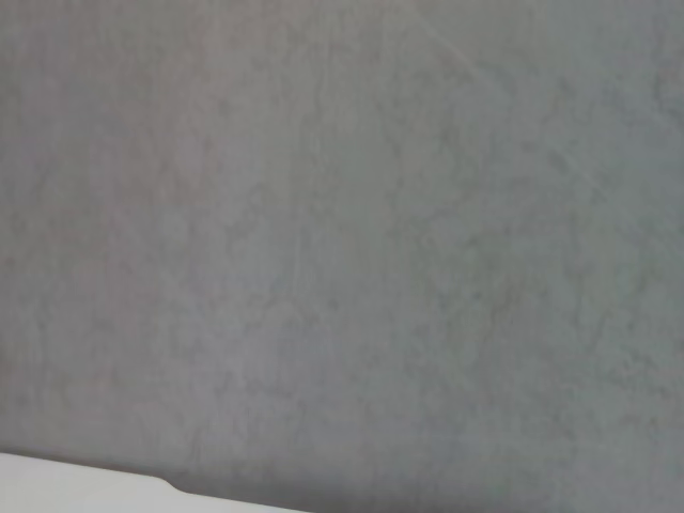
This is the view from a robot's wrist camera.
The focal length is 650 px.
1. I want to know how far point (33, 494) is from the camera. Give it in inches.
Somewhere near 25.4 inches.
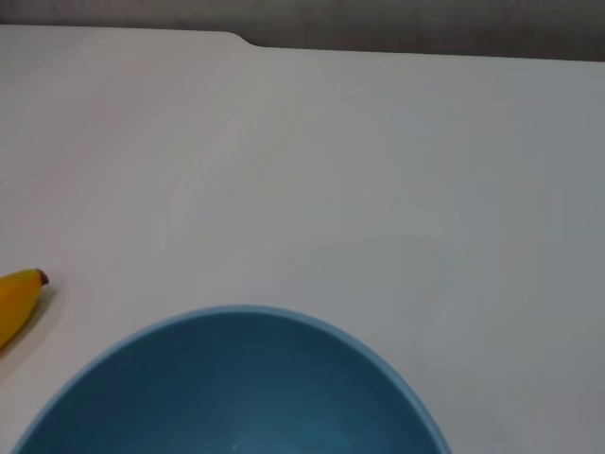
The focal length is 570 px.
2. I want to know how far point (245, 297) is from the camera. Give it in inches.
Somewhere near 13.8 inches.
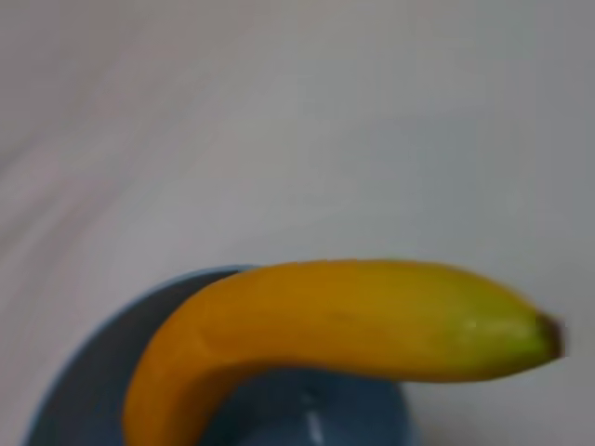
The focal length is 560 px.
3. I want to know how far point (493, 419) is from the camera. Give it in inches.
Somewhere near 9.6 inches.
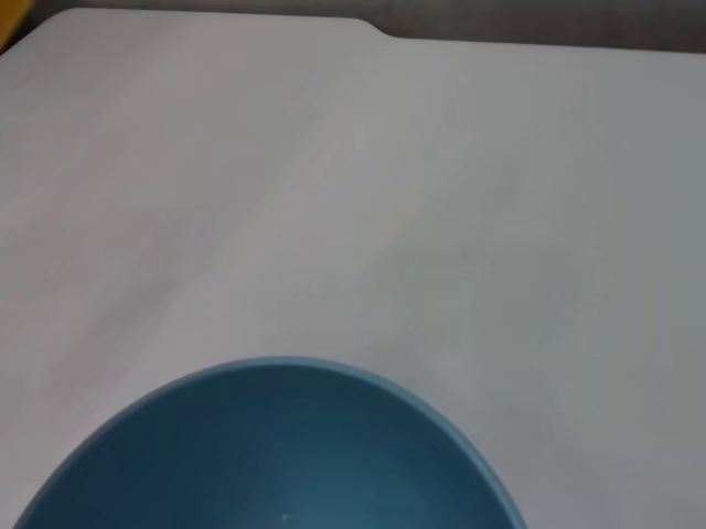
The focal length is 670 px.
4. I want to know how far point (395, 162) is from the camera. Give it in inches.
Somewhere near 16.8 inches.
